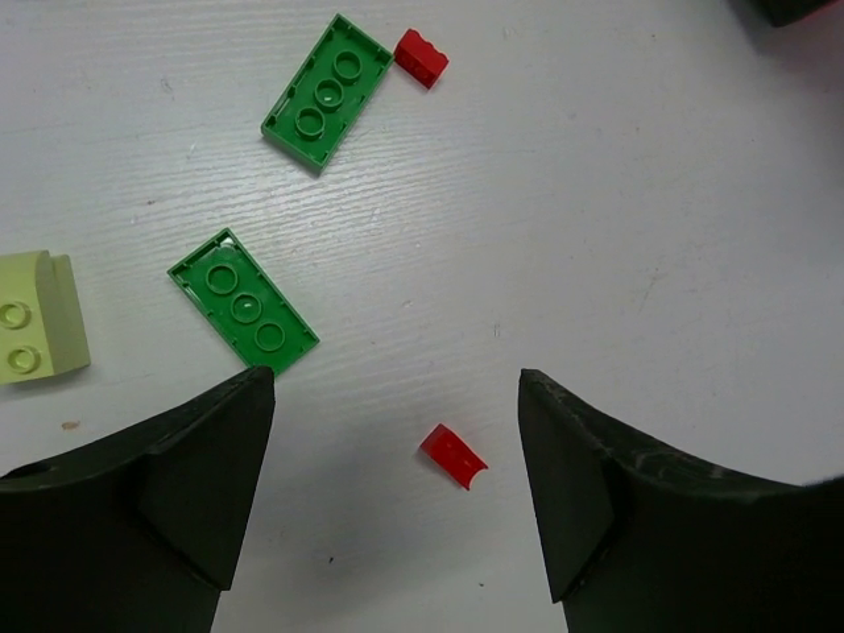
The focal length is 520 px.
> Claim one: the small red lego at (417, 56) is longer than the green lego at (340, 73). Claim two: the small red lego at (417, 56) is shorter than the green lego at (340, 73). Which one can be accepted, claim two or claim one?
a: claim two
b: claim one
a: claim two
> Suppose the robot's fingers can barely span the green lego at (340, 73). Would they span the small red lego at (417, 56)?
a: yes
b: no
a: yes
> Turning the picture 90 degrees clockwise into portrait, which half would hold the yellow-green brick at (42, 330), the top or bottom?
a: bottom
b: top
b: top
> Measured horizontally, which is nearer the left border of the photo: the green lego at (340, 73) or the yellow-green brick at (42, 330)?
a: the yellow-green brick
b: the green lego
a: the yellow-green brick
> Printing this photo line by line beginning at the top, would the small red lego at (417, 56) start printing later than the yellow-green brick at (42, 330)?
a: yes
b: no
b: no
